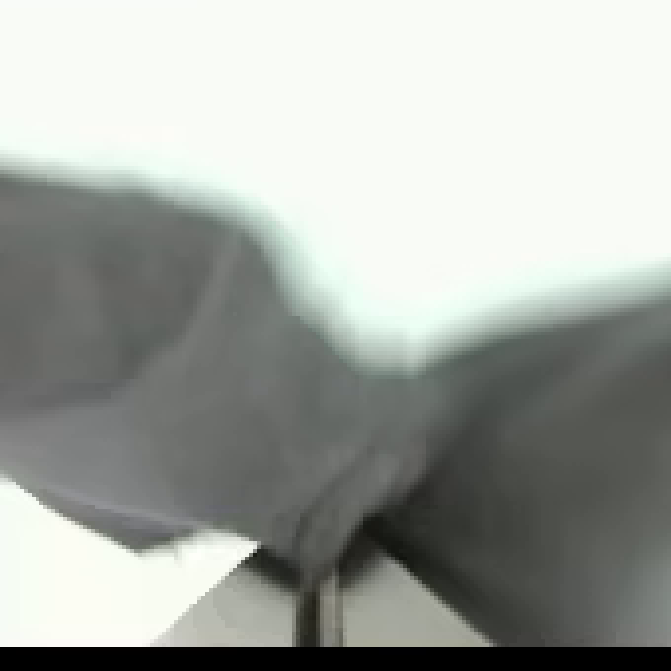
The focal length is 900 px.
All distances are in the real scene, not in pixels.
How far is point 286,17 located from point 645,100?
110 millimetres

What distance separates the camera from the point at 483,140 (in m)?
0.26

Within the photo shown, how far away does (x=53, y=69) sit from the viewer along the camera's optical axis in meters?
0.33

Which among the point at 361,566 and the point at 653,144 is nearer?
the point at 361,566

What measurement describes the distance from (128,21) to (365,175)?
101mm

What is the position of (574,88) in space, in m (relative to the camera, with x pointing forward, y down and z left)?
(0.248, -0.066, -0.064)

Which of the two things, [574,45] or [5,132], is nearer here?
[574,45]

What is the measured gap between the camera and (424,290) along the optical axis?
0.28 m

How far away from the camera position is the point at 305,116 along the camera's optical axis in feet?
0.94

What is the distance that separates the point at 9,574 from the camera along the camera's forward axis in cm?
36.8

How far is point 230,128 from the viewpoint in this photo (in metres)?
0.30

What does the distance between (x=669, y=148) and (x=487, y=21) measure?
0.06 metres

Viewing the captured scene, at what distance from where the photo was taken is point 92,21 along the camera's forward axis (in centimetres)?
31.5

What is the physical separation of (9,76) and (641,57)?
22.3 centimetres

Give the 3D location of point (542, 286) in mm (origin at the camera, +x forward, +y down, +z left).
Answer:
(262, -14, -59)

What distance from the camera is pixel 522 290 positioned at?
0.27m

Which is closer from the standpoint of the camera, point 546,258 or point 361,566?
point 361,566

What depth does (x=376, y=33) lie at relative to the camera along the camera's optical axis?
0.27m

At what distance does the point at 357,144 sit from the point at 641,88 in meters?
0.08

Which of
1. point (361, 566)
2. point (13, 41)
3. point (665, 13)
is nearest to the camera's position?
point (361, 566)

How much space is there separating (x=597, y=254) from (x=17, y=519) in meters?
0.25

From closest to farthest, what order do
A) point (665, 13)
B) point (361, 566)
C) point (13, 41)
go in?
point (361, 566) → point (665, 13) → point (13, 41)

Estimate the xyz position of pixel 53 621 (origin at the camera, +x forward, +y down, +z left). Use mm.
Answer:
(359, 116, 114)
